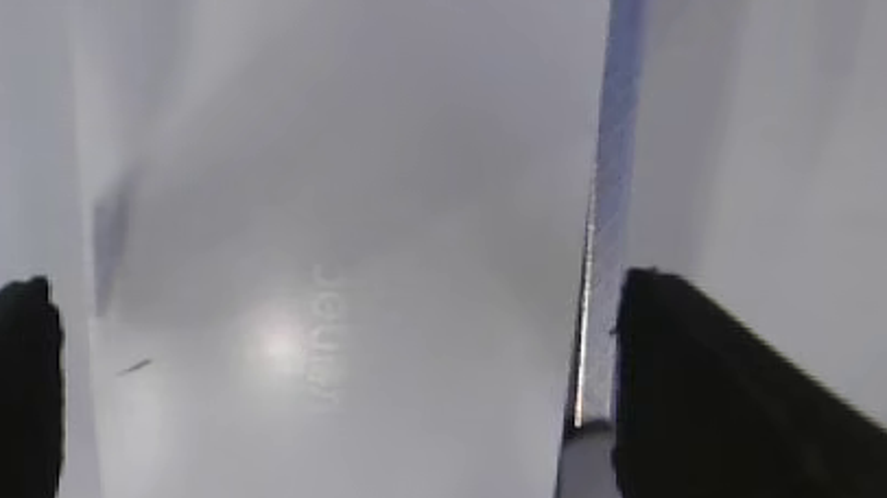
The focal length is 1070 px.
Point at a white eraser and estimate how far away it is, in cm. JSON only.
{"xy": [339, 184], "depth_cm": 12.8}
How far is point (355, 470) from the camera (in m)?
0.145
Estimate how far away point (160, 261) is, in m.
0.133
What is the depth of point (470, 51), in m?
0.123
